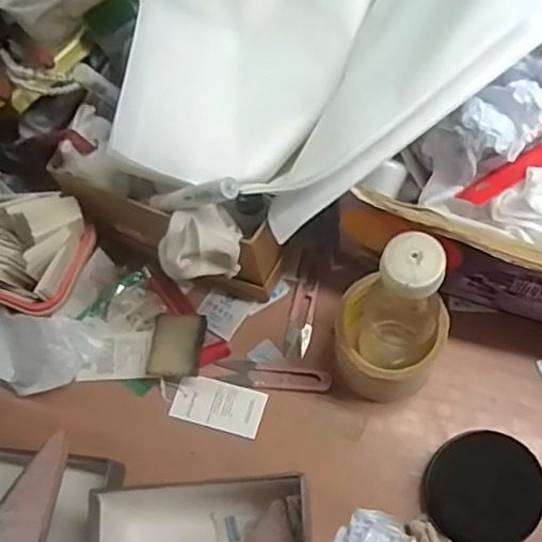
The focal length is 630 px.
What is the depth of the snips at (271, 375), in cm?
55.9
